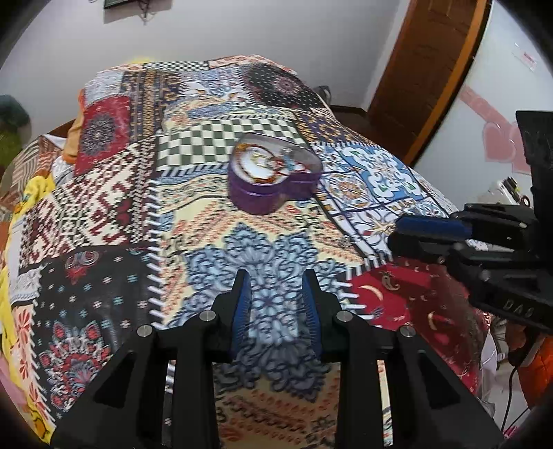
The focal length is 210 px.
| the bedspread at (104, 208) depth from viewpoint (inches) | 6.7 |
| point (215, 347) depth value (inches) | 2.5 |
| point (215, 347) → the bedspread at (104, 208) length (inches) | 8.0 |
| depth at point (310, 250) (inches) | 6.8 |
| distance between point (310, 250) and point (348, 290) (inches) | 1.8 |
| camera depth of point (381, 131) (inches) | 68.6 |
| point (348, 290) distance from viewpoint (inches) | 5.7 |
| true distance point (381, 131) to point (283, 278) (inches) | 82.6 |
